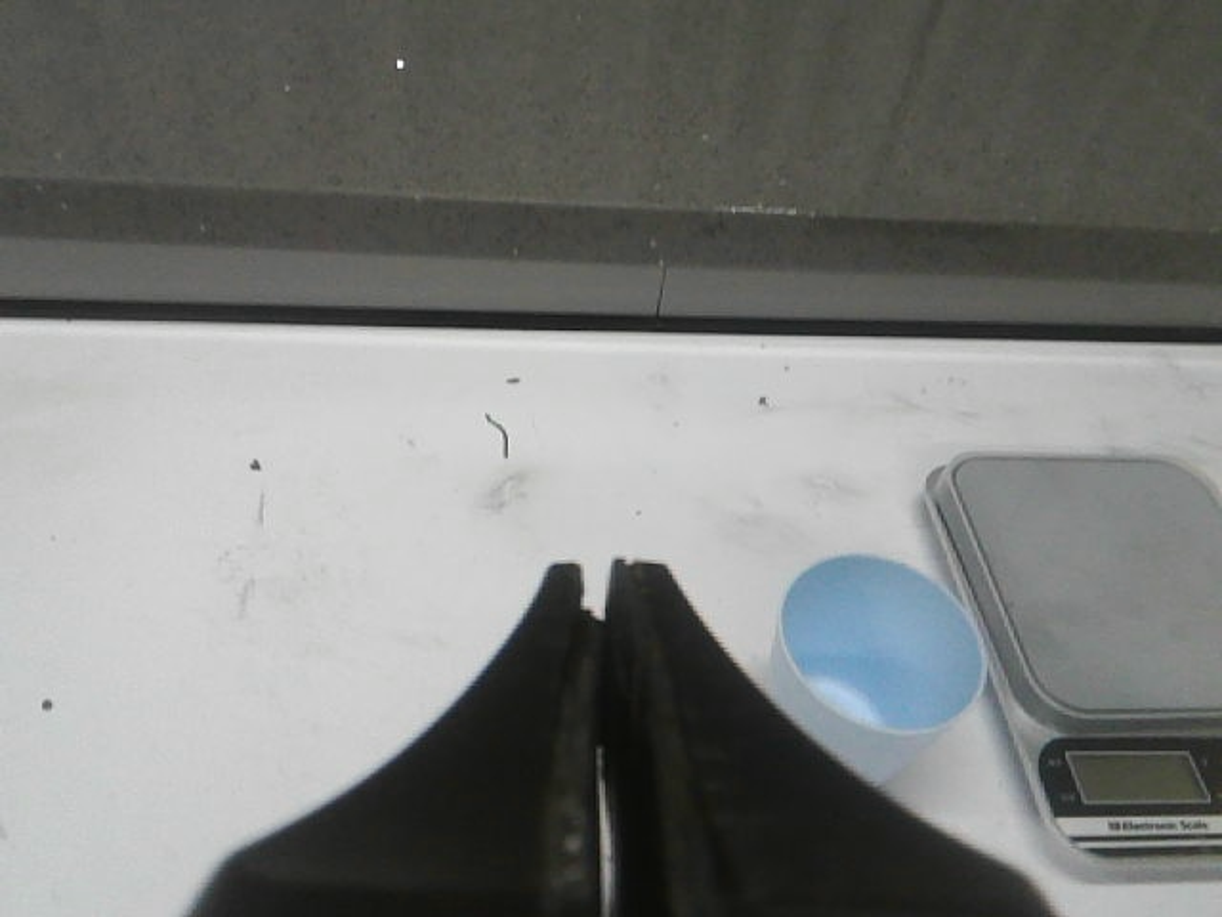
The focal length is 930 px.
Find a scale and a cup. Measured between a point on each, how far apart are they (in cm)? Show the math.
Scale: pixel (1083, 554), depth ≈ 43.7 cm
Cup: pixel (875, 650), depth ≈ 40.2 cm
Difference across the image ≈ 11.1 cm
Depth difference = 43.7 - 40.2 = 3.5 cm
Straight-line distance = √(difference across the image² + depth difference²) = √(11.1² + 3.5²) = 11.6 cm
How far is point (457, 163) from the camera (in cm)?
52.4
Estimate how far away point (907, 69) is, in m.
0.669
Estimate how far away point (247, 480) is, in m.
0.473
